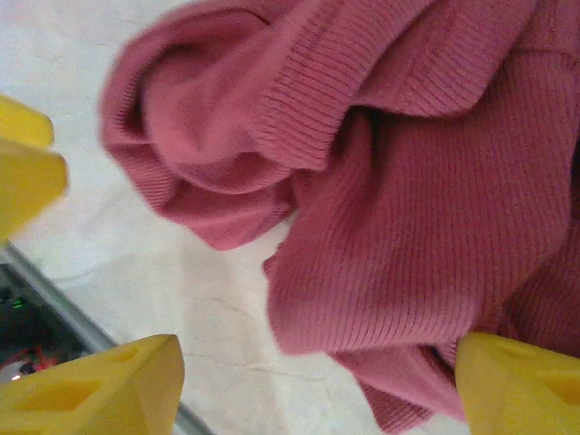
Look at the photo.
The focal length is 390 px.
The lateral shift required before the jaws line up with the ribbed red cloth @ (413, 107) is 2.2 centimeters to the right.
To be level with the ribbed red cloth, the gripper must still advance 2.4 centimeters.
Judging by the wrist camera, the tool tip reaches alignment with the ribbed red cloth by moving up.
